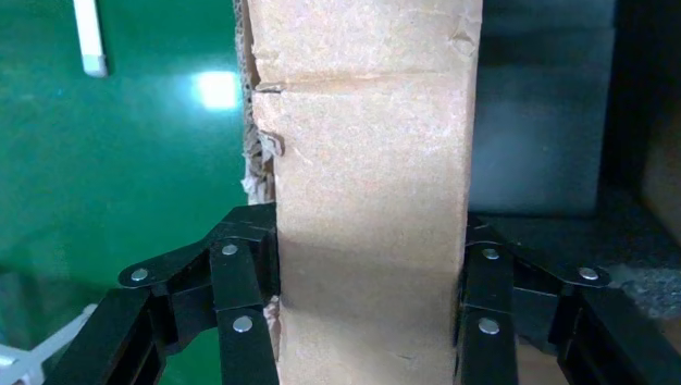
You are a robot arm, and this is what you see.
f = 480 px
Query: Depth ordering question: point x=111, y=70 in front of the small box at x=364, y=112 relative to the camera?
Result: No.
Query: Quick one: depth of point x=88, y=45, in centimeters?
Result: ~136.7 cm.
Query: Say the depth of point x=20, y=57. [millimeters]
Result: ~1483 mm.
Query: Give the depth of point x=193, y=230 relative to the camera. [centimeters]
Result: ~156.0 cm.
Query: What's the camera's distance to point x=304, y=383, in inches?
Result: ~5.7 in.
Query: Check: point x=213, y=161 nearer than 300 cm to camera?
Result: Yes.
